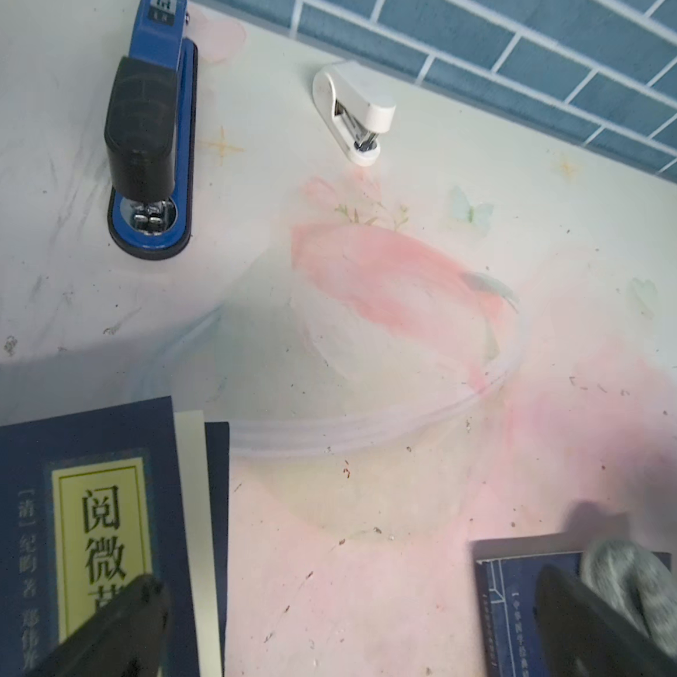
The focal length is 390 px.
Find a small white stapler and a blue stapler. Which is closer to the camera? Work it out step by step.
Small white stapler: pixel (353, 102), depth ≈ 26.2 cm
Blue stapler: pixel (150, 112), depth ≈ 17.9 cm
Comparison: 17.9 < 26.2
Closer: blue stapler
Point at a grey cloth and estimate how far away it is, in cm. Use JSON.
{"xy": [626, 574], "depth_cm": 24.1}
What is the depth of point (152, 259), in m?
0.216
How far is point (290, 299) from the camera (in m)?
0.236
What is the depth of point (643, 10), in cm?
32.5
